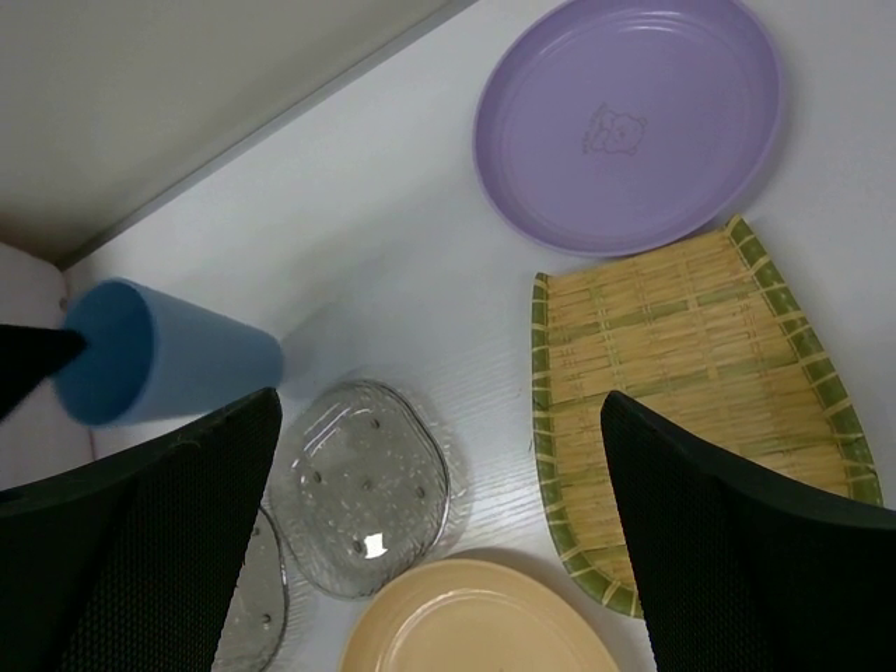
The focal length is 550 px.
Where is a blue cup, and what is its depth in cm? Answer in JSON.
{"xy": [163, 357], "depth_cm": 29.5}
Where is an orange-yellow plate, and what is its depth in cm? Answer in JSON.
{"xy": [455, 615], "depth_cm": 35.6}
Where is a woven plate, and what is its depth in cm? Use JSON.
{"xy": [695, 328], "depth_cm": 32.3}
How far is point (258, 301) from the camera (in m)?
0.485
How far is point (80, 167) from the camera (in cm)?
52.2
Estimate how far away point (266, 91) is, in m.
0.506
